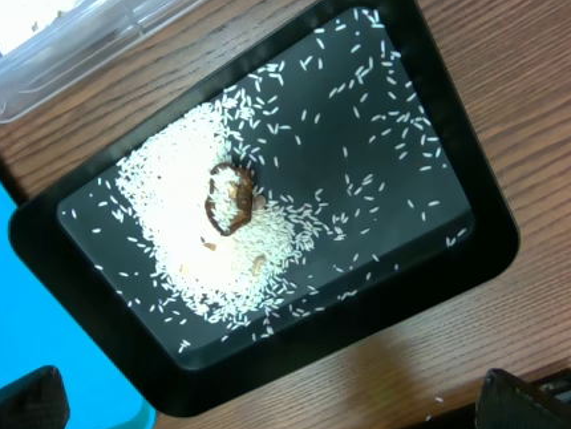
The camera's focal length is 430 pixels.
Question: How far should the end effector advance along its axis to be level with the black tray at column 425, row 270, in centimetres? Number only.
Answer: 18.8

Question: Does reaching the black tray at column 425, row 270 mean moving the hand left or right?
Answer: right

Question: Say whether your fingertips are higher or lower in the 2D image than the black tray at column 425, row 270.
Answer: lower

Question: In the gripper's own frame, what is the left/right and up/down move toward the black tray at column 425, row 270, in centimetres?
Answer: right by 10.6, down by 7.5

